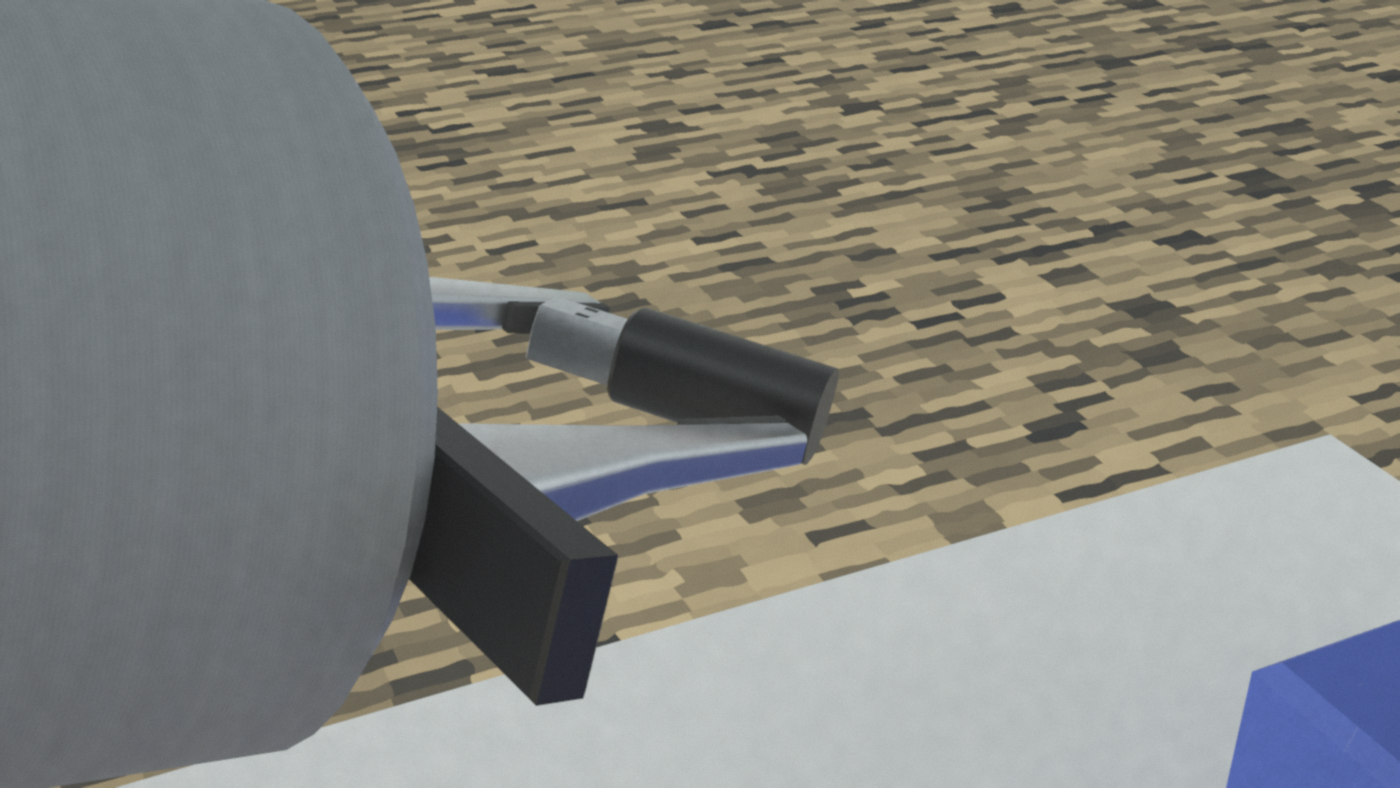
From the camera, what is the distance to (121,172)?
0.467 ft

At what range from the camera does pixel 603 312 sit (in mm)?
229

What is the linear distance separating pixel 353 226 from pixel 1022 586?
0.505 meters

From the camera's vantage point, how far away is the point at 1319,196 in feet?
9.995

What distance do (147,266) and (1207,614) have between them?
21.02 inches

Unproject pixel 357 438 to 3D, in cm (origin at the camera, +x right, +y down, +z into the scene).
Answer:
(-3.0, 0.4, 15.2)

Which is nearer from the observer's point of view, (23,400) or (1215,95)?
(23,400)

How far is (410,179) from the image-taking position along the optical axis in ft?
10.035

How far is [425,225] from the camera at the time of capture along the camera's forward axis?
289.8cm

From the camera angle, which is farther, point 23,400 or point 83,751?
point 83,751

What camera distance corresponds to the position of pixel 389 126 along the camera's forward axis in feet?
10.719

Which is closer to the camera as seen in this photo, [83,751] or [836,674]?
[83,751]

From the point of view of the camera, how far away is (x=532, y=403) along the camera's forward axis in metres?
2.410

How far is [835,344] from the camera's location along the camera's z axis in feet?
8.419

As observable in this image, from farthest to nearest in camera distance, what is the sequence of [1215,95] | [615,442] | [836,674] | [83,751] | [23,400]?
1. [1215,95]
2. [836,674]
3. [615,442]
4. [83,751]
5. [23,400]

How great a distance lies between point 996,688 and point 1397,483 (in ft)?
0.716

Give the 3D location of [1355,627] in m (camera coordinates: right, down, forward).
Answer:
(0.230, 0.082, 0.612)

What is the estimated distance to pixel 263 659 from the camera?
15.6cm

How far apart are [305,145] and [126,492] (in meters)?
0.035

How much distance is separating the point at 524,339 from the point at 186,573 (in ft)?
7.981

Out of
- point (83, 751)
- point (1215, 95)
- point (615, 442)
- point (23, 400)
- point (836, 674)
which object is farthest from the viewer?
point (1215, 95)

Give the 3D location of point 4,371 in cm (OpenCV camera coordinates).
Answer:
(-5.3, -0.2, 13.3)

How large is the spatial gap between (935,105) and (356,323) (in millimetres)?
3327
